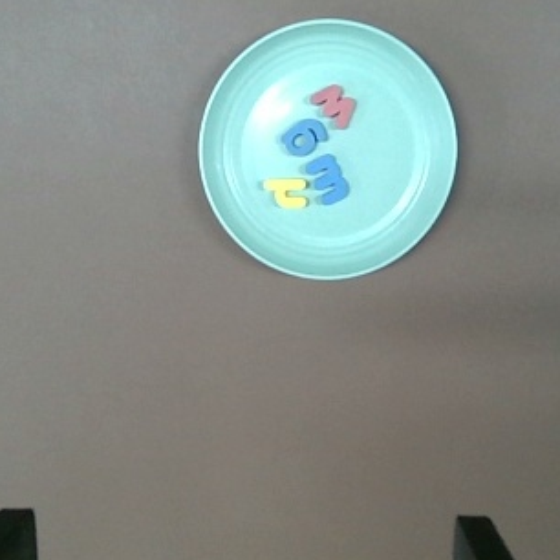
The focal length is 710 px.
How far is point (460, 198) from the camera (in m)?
0.577
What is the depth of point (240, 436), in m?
0.631
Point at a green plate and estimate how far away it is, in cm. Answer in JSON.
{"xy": [405, 209], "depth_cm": 57.0}
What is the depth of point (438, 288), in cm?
59.4
